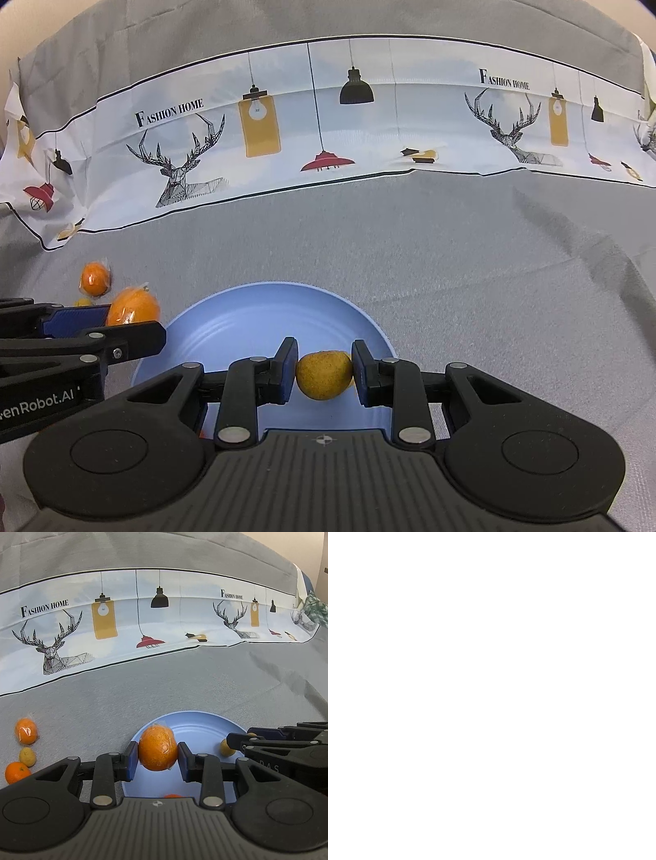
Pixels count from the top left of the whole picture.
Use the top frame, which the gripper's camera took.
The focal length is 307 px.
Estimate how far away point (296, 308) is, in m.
0.249
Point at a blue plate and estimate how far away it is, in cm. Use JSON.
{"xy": [255, 315], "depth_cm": 25.1}
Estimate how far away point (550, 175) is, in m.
0.402
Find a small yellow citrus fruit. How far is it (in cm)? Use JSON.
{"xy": [324, 375], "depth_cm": 12.4}
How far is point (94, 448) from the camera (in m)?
0.039
